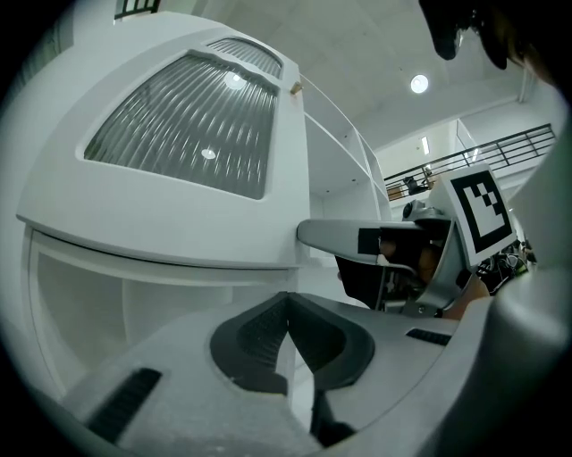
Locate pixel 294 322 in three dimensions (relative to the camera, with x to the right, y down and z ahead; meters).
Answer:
(0.007, 0.074, 0.091)

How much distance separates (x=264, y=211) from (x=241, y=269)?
0.06 metres

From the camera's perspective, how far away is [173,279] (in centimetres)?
9.3

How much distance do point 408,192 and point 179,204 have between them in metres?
5.11

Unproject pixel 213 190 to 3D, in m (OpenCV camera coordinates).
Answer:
(-0.058, -0.029, 0.098)

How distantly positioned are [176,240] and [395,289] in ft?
0.69

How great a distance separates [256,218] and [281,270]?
0.06 m

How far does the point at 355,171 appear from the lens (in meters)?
0.45

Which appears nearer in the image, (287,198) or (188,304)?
(287,198)

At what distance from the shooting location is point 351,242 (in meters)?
0.10

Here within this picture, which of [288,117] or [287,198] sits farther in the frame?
[288,117]

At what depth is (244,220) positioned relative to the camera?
0.396 feet

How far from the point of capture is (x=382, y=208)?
25.75 inches

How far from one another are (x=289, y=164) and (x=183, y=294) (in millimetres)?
326

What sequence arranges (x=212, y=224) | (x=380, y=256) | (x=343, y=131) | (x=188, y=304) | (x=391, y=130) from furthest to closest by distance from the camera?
(x=391, y=130) > (x=343, y=131) > (x=188, y=304) > (x=212, y=224) > (x=380, y=256)

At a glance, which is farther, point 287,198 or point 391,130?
point 391,130

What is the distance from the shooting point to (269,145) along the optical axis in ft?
0.50

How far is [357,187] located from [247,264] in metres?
0.55

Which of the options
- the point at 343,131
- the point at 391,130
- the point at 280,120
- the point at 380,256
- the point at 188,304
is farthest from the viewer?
the point at 391,130

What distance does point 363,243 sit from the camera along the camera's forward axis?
0.09 m

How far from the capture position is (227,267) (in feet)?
0.37

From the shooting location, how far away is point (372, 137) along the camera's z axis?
365.1cm

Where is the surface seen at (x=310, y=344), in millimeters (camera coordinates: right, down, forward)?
(17, 81, 75)
